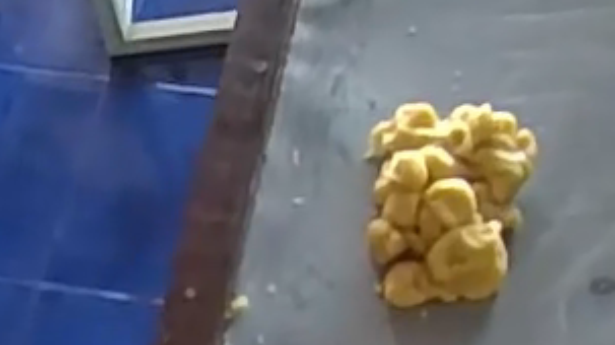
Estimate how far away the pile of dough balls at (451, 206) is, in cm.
69.2
